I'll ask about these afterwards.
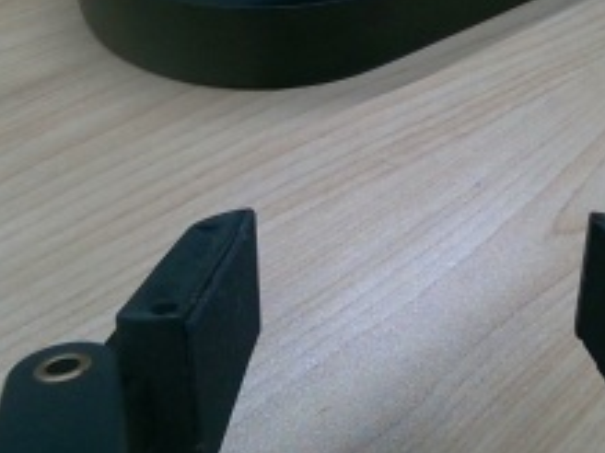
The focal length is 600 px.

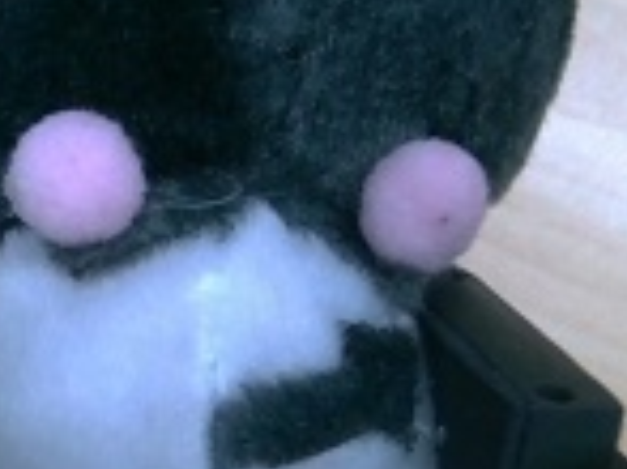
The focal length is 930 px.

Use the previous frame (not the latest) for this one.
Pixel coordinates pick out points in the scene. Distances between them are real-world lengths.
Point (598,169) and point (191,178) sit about 12.8 cm from each other.
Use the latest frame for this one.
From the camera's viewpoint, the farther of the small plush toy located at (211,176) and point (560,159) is point (560,159).
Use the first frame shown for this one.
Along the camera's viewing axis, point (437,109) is 20.5 cm out.
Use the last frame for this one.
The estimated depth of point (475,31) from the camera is 6.9 cm.
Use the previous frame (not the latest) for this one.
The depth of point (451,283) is 15.7 cm.
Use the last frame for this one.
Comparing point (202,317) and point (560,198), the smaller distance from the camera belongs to point (202,317).
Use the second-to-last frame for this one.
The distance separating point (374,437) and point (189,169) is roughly 9.9 cm.
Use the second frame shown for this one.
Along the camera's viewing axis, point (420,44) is 6.8 cm out.
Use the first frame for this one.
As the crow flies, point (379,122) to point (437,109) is 2.2 cm.
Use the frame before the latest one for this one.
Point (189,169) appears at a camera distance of 18.8 cm.
